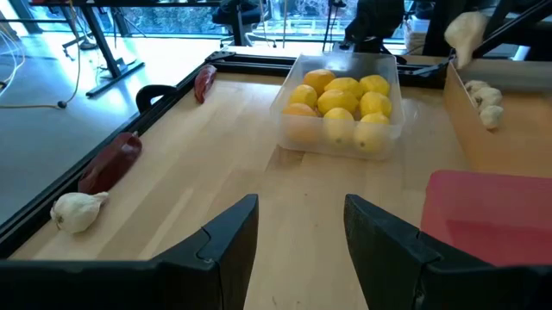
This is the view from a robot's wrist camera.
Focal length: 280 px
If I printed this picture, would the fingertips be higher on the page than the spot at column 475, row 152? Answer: No.
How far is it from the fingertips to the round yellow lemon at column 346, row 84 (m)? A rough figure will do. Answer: About 0.43 meters.
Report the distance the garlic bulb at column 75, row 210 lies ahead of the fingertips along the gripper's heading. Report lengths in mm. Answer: That'd be 179 millimeters.
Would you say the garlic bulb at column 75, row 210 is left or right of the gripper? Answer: For the garlic bulb at column 75, row 210, it's left.
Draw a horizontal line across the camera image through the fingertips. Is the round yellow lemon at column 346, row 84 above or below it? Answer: The round yellow lemon at column 346, row 84 appears above the fingertips in the camera image.
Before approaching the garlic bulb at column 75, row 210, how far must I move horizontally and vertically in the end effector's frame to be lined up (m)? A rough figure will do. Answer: The gripper should go 0.24 meters left and 0.11 meters down.
